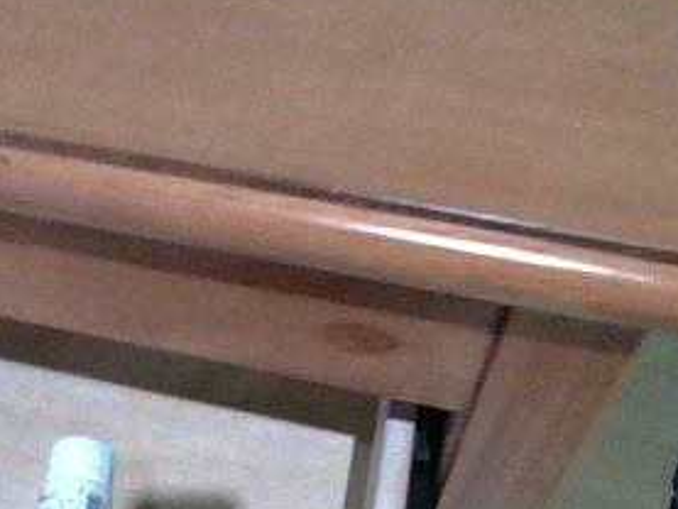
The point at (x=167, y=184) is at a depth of 9.8 in.
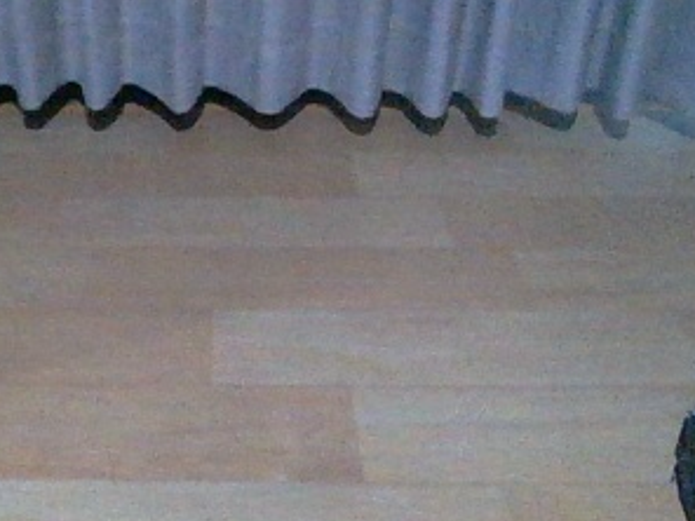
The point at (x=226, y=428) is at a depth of 34.2 in.
